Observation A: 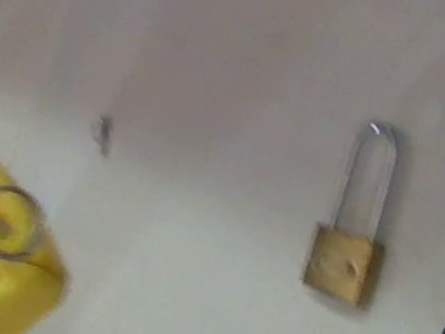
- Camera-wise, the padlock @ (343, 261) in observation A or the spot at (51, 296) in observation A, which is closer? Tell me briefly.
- The spot at (51, 296) in observation A, it seems.
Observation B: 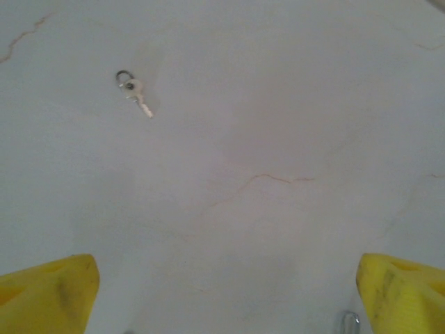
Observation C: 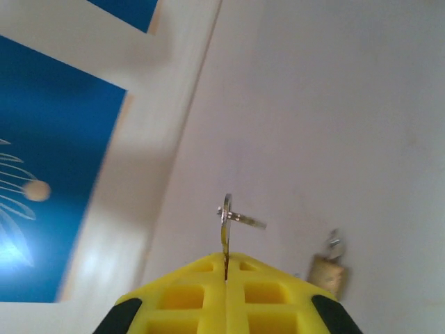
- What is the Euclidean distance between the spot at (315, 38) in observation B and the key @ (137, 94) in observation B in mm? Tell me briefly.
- About 200 mm apart.
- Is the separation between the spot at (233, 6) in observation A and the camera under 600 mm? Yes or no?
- yes
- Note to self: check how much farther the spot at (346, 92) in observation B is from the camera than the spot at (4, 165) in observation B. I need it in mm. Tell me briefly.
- Around 118 mm deeper.
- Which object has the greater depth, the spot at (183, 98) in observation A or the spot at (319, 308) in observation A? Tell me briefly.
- It would be the spot at (183, 98) in observation A.
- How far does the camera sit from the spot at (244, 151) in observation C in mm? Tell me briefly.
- Close to 373 mm.
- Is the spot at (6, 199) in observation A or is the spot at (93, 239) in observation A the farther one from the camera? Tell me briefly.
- It would be the spot at (93, 239) in observation A.
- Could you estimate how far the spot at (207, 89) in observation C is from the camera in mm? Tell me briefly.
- About 538 mm.
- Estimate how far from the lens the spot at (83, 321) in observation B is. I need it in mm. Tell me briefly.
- I'd say 86 mm.
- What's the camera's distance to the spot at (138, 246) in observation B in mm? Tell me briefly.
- 215 mm from the camera.
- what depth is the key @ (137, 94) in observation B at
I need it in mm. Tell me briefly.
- Estimated at 221 mm.
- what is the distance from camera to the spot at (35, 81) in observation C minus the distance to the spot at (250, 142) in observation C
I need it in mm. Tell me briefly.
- 95 mm, approximately.
